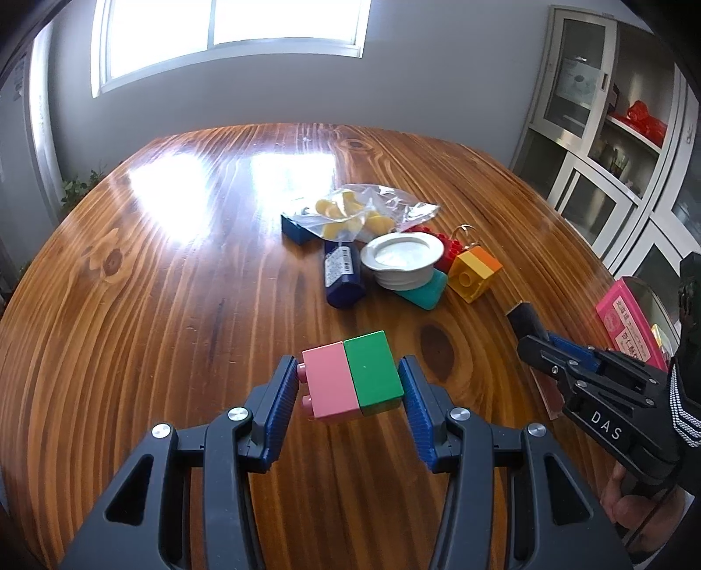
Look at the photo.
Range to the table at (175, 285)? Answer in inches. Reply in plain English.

The z-distance from the camera to the table at (175, 285) is 7.6 inches.

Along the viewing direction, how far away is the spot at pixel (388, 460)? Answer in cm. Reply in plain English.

Looking through the camera, the spot at pixel (388, 460) is about 12.8 centimetres away.

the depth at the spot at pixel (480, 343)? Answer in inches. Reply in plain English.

Seen from the camera, the spot at pixel (480, 343) lies at a depth of 7.5 inches.

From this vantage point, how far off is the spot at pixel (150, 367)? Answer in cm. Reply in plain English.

In camera coordinates, the spot at pixel (150, 367) has a depth of 14.3 centimetres.

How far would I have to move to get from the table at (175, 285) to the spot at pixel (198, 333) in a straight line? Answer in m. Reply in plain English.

Taking depth into account, the table at (175, 285) and the spot at pixel (198, 333) are 0.058 metres apart.

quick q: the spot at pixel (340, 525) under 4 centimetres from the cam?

No

